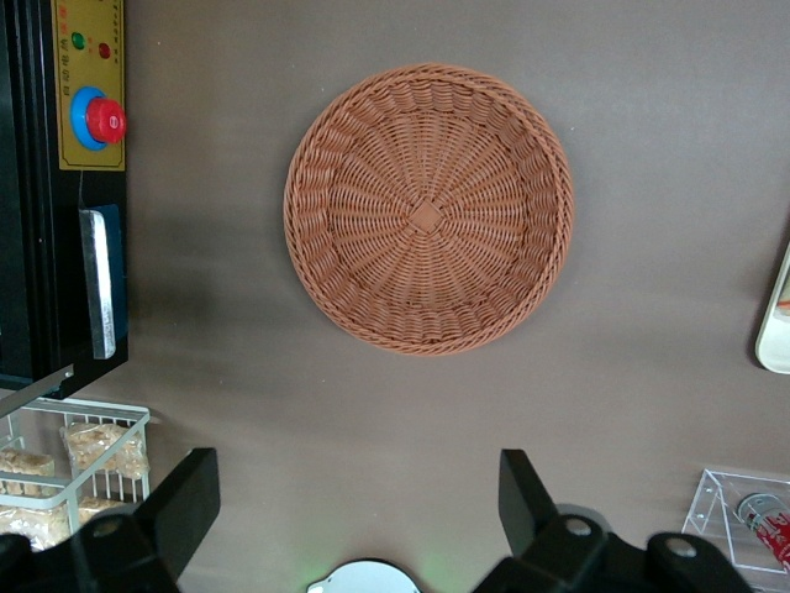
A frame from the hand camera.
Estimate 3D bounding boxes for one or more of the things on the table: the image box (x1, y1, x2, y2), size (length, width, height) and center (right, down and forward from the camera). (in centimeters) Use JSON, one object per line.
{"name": "round wicker basket", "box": [284, 64, 573, 355], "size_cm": [28.4, 28.2, 5.8], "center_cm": [3.3, -8.3, 51.0]}

